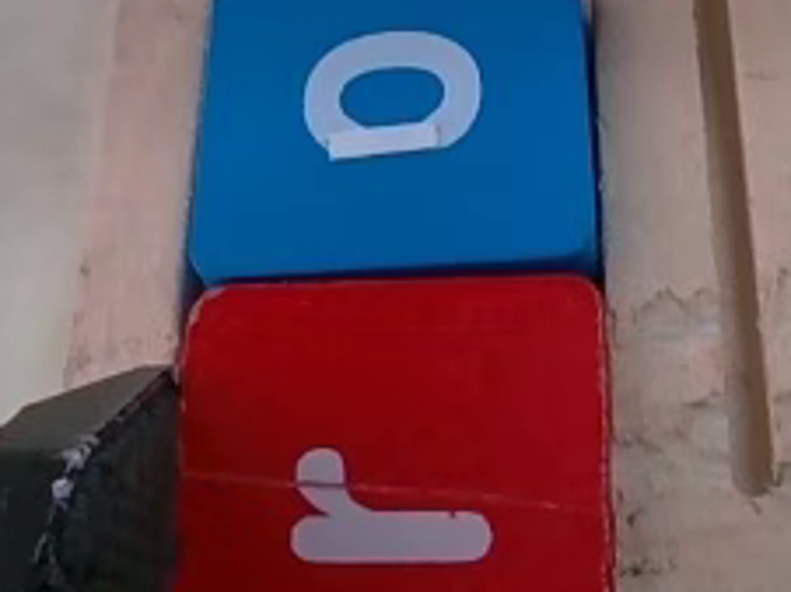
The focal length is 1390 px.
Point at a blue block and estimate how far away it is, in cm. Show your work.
Position in the image: (393, 127)
Endpoints: (204, 113), (588, 102)
Span in the image = sqrt((588 - 204)^2 + (113 - 102)^2) = 384 px
Physical span ≈ 3.0 cm
Depth = focal length * physical span / span in the image = 1390 * 3.0 / 384 = 10.9 cm
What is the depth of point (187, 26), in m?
0.116
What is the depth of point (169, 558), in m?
0.091
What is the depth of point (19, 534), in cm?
7.6
